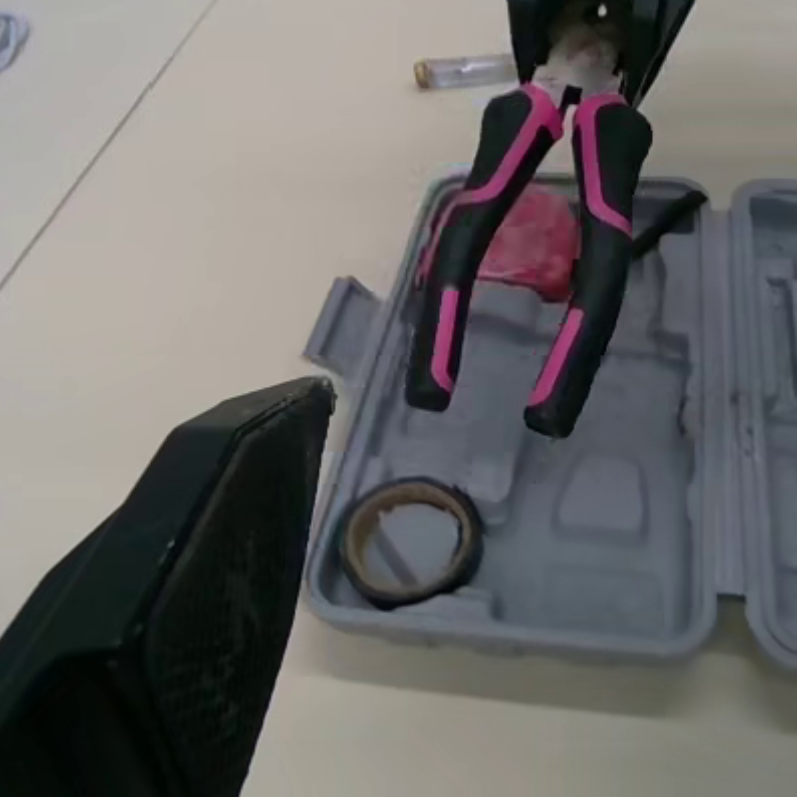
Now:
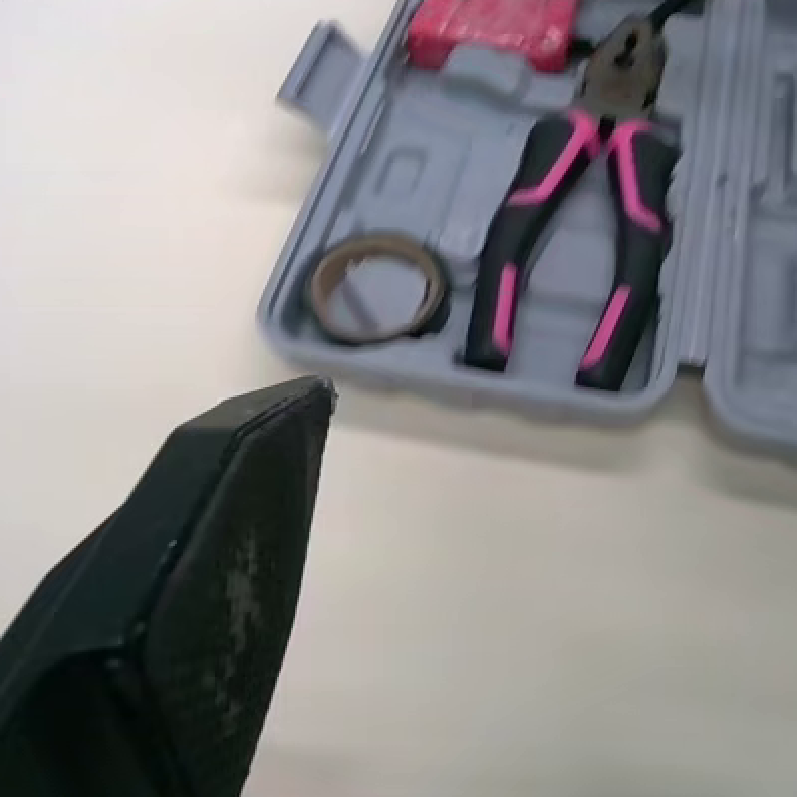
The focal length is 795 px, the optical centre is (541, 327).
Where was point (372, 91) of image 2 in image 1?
[391, 335]
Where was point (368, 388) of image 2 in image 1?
[409, 643]
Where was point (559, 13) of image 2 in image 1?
[560, 242]
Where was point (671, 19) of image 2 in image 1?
[665, 237]
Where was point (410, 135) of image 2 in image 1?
hidden
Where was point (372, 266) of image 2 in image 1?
[403, 514]
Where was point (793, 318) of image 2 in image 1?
out of view
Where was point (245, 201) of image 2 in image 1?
hidden
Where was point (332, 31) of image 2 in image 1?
[351, 284]
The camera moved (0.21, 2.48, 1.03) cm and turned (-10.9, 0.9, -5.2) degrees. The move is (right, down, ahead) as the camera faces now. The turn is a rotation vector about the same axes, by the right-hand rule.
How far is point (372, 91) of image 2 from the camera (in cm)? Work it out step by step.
In image 1: (391, 335)
Lens distortion: small
Corrected for the turn = (391, 335) rotated by (10.9, -0.9, 5.2) degrees = (382, 168)
Disparity in y = 168 − 91 = 77 px
Pixels from centre = 168 − 327 = -159 px
Depth = (focal length × move down − pixels from centre × move ahead) ÷ disparity = (795 × 2.48 − (-159) × 1.03) ÷ 77 = (1971.6 − (-163.77)) ÷ 77 = 2135.37 ÷ 77 = 27.7 cm
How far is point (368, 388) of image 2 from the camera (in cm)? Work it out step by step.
In image 1: (409, 643)
Lens distortion: small
Corrected for the turn = (409, 643) rotated by (10.9, -0.9, 5.2) degrees = (383, 466)
Disparity in y = 466 − 388 = 78 px
Pixels from centre = 466 − 327 = 139 px
Depth = (focal length × move down − pixels from centre × move ahead) ÷ disparity = (795 × 2.48 − 139 × 1.03) ÷ 78 = (1971.6 − 143.17) ÷ 78 = 1828.43 ÷ 78 = 23.4 cm
